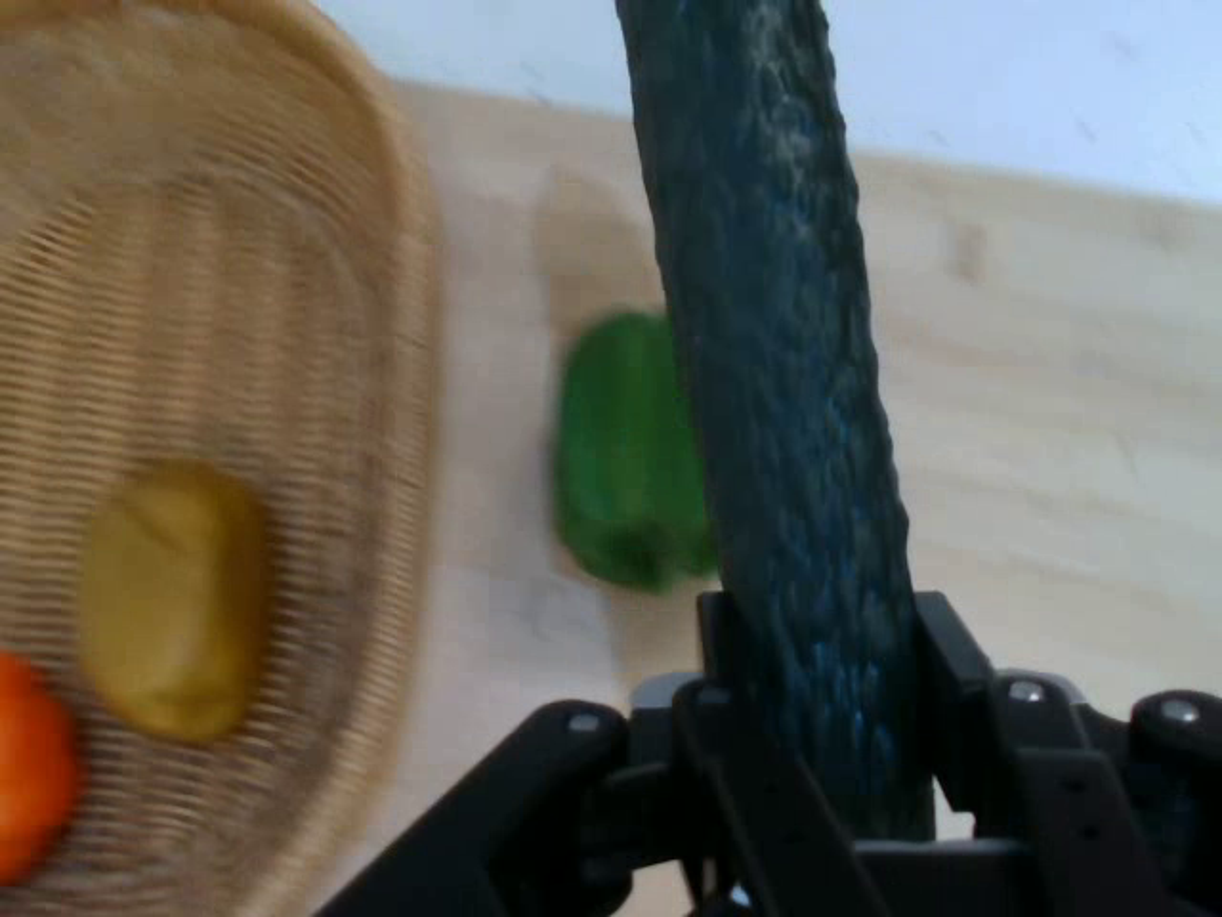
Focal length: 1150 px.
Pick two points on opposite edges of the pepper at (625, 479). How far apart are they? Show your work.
Actual size ≈ 9.0 cm
Endpoints: (601, 320), (643, 592)
Size in the image = √((643 - 601)² + (592 - 320)²) = 275 px
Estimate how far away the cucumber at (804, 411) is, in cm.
16.5
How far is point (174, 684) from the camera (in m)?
0.350
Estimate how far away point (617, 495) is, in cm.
33.7
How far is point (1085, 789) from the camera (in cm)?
10.8
